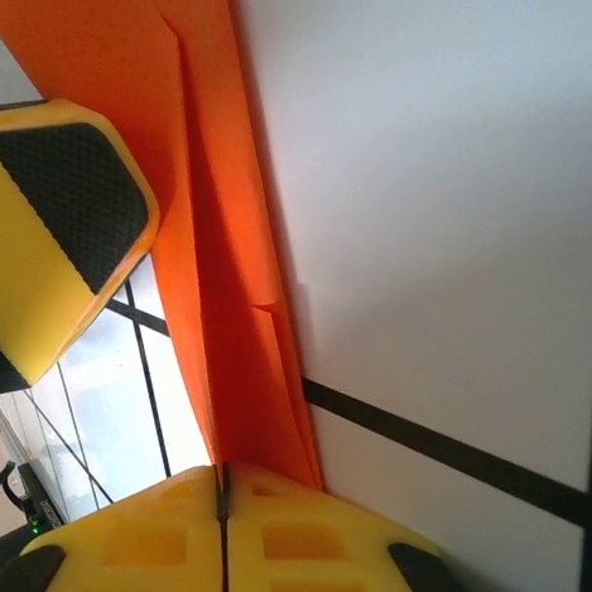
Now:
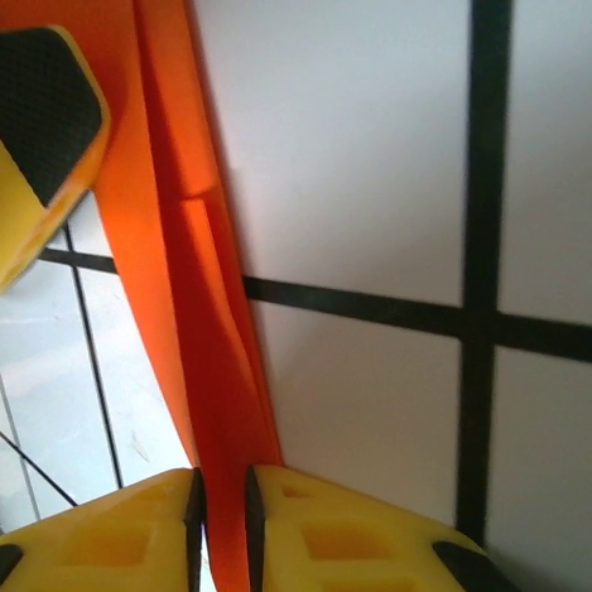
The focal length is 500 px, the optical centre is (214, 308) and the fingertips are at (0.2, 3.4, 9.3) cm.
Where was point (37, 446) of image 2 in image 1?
[100, 456]
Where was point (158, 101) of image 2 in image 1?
[211, 200]
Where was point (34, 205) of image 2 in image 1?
[85, 291]
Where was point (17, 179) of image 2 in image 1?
[67, 268]
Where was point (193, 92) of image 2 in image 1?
[255, 200]
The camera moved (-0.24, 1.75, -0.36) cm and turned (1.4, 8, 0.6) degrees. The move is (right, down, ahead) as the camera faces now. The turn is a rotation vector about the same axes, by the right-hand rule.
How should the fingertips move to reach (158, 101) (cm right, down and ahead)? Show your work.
In image 1: (211, 200)
Lens distortion: small
With the camera's turn undone = (211, 200) rotated by (-1.4, -8, -0.6) degrees = (140, 212)
Parallax in y = 212 - 101 = 111 px
Pixels from centre = 212 - 308 = -96 px
Depth = (focal length · move down - pixels from centre · move ahead) / parallax = (500 · 1.75 - (-96) · (-0.36)) / 111 = (875 - 34.56) / 111 = 840.44 / 111 = 7.6 cm
Right of the camera = (x - centre x) · depth / focal length = (158 - 214) · 7.6 / 500 = -0.9 cm
Down from the camera = (y - centre y) · depth / focal length = (101 - 308) · 7.6 / 500 = -3.1 cm
Offset = (right, down, depth) - fingertips = (-0.9, -3.1, 7.6) - (0.2, 3.4, 9.3) = (-1.1, -6.5, -1.7) cm
Is that point where the fingertips would close? no
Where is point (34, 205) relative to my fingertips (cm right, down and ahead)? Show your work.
In image 1: (85, 291)
Lens distortion: small
With the camera's turn undone = (85, 291) rotated by (-1.4, -8, -0.6) degrees = (7, 305)
Parallax in y = 305 - 205 = 100 px
Pixels from centre = 305 - 308 = -3 px
Depth = (focal length · move down - pixels from centre · move ahead) / parallax = (500 · 1.75 - (-3) · (-0.36)) / 100 = (875 - 1.08) / 100 = 873.92 / 100 = 8.7 cm
Right of the camera = (x - centre x) · depth / focal length = (34 - 214) · 8.7 / 500 = -3.1 cm
Down from the camera = (y - centre y) · depth / focal length = (205 - 308) · 8.7 / 500 = -1.8 cm
Offset = (right, down, depth) - fingertips = (-3.1, -1.8, 8.7) - (0.2, 3.4, 9.3) = (-3.3, -5.2, -0.6) cm
Is that point where the fingertips would close? no
